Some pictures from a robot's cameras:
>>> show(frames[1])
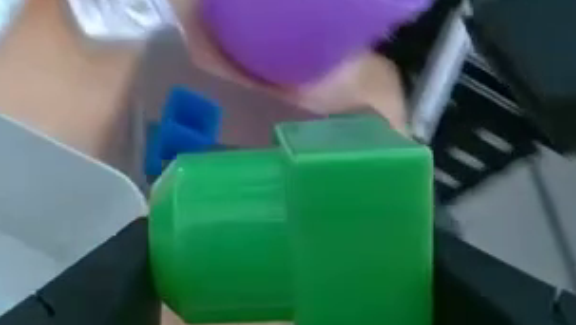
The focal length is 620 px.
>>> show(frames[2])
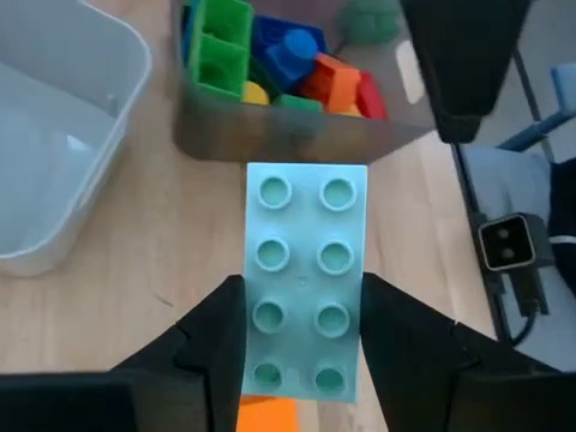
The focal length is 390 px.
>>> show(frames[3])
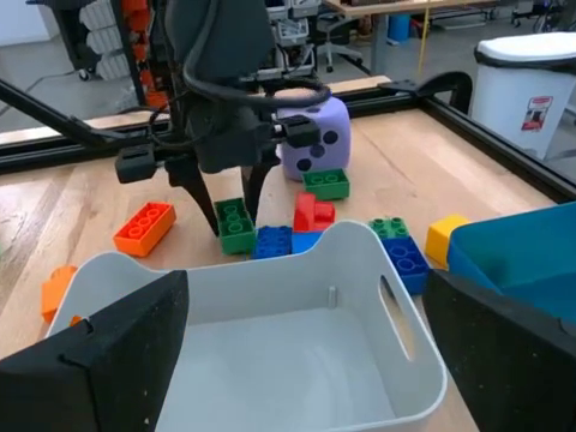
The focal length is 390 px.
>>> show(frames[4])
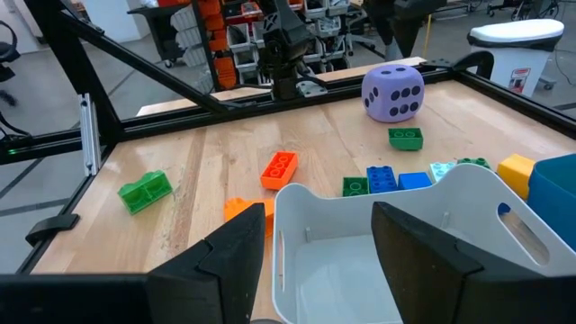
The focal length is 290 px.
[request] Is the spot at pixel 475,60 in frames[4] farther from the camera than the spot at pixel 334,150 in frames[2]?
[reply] yes
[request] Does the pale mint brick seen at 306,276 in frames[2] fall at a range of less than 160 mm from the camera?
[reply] yes
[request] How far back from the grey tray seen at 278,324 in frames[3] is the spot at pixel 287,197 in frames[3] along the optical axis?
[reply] 150 mm
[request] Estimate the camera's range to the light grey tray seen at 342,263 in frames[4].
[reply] 288 mm
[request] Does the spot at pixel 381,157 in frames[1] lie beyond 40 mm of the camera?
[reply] yes
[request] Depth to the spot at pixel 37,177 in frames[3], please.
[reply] 529 mm
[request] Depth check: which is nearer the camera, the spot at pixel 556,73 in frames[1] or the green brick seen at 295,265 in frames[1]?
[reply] the green brick seen at 295,265 in frames[1]
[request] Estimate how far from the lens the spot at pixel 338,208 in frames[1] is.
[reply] 82 mm
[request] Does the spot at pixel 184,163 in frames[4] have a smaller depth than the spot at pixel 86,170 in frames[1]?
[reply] no
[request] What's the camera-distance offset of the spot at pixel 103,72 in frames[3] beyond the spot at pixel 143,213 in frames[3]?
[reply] 2018 mm
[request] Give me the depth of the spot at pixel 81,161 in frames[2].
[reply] 246 mm
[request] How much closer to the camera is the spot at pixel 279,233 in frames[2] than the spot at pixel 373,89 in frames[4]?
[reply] 379 mm
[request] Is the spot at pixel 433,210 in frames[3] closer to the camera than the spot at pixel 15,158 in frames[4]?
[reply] yes
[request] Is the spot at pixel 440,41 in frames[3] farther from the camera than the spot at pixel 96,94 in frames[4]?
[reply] yes
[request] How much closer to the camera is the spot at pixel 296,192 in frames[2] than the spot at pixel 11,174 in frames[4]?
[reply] 2140 mm
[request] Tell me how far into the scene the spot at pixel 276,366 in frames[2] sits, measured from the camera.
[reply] 98 mm
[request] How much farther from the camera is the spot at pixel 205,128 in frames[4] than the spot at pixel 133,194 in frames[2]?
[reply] 333 mm
